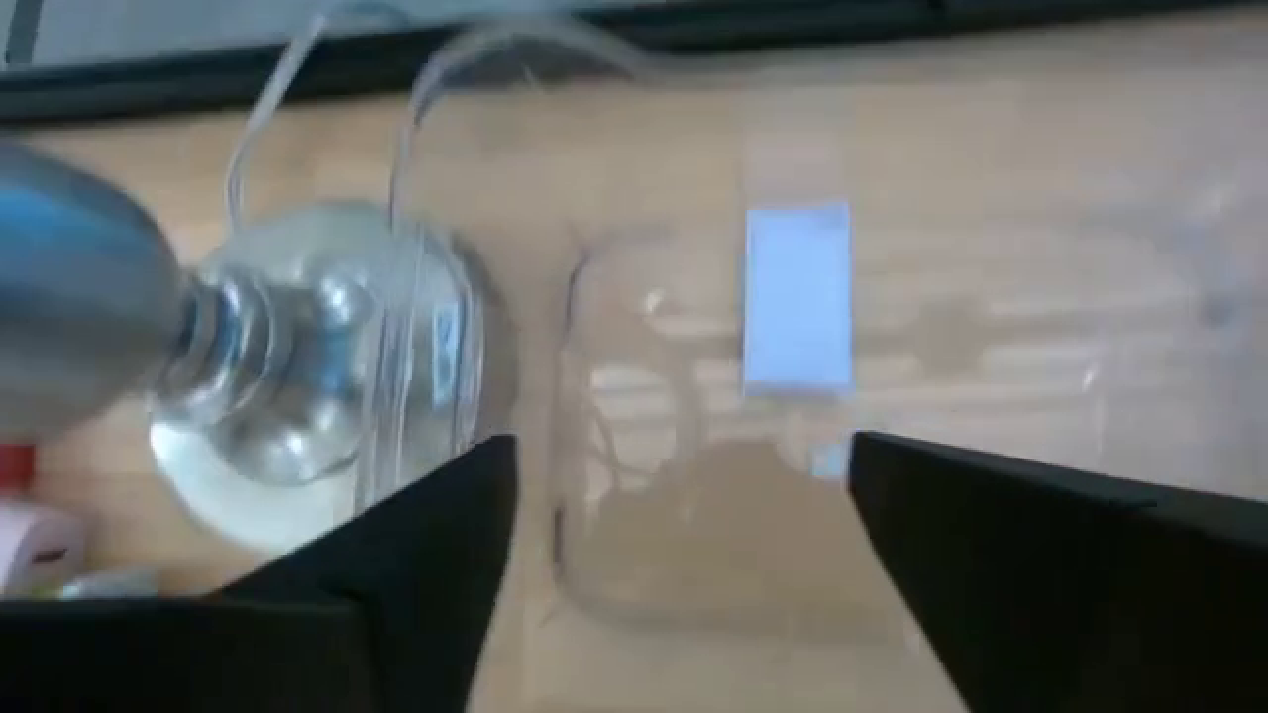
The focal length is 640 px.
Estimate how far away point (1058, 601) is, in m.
0.064
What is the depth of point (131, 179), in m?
0.283
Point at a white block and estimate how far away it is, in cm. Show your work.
Pixel: (797, 298)
Endpoints: (794, 209), (797, 391)
Span in pixels = √((797 - 794)² + (391 - 209)²) = 182 px
Real span ≈ 6.4 cm
Distance = focal length × real span / span in pixels = 640 × 6.4 / 182 = 22.5 cm
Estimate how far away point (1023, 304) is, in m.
0.219
